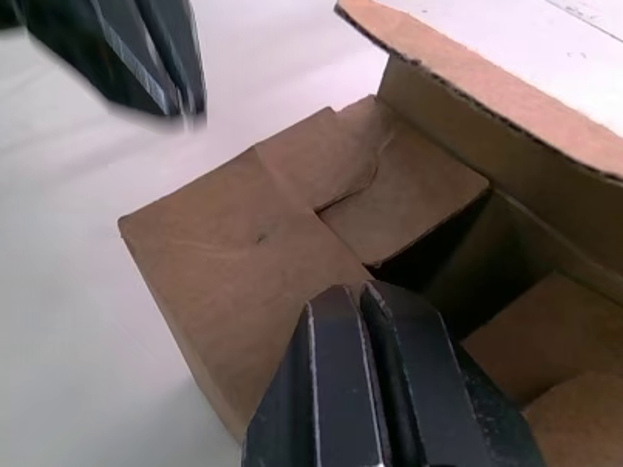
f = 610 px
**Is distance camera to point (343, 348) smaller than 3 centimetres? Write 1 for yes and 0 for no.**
0

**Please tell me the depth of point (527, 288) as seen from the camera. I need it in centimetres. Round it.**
12 centimetres

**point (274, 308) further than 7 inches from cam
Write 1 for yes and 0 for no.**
0

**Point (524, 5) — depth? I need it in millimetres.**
295 millimetres

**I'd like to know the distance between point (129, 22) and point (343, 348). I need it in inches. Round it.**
3 inches

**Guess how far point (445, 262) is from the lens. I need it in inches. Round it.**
5 inches

